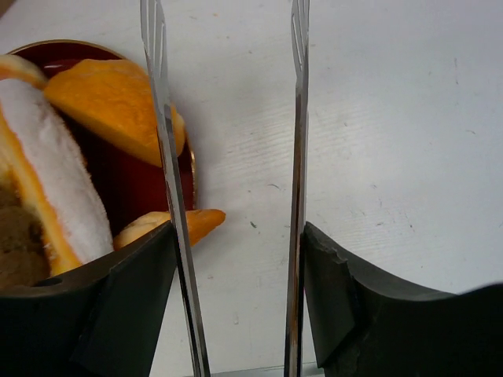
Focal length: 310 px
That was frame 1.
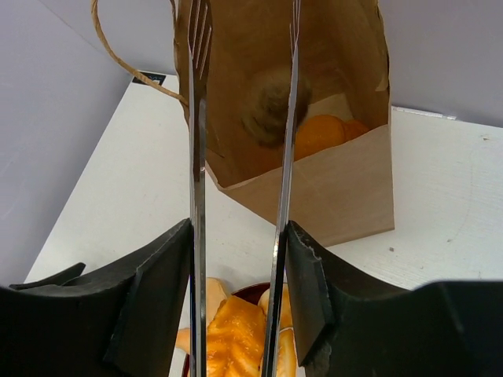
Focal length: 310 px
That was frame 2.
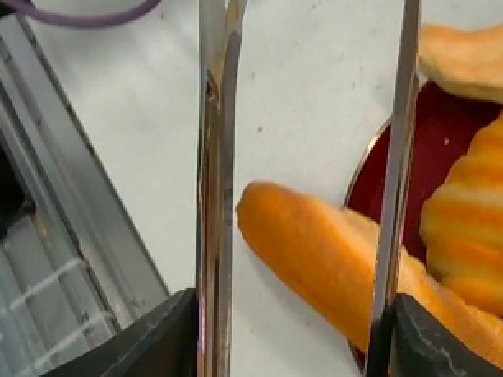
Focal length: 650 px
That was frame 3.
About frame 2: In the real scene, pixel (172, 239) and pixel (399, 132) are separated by 47 cm, point to point.
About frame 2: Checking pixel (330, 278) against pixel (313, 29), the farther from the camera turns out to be pixel (313, 29).
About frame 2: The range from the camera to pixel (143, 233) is 63 cm.
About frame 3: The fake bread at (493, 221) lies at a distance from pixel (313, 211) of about 10 cm.
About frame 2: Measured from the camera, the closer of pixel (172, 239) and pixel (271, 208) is pixel (172, 239).
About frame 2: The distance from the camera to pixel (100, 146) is 77 cm.
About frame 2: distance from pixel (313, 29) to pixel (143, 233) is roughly 48 cm
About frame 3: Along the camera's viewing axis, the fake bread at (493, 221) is 34 cm out.
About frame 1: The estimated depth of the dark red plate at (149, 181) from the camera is 33 cm.
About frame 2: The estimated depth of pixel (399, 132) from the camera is 49 cm.
